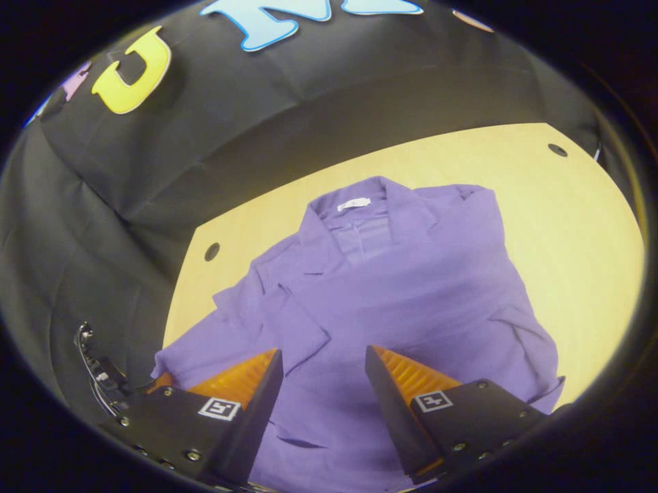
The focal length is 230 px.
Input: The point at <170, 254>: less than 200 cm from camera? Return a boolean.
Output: true
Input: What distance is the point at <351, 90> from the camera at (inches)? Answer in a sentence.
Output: The range from the camera to the point at <351, 90> is 12.6 in.
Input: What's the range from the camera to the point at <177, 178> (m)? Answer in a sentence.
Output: The depth of the point at <177, 178> is 0.474 m.
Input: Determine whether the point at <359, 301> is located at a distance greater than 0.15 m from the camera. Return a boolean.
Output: true
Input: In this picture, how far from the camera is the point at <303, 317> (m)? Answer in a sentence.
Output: From the viewpoint of this photo, the point at <303, 317> is 0.268 m away.
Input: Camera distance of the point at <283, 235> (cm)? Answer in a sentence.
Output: From where the picture was taken, the point at <283, 235> is about 40.9 cm away.
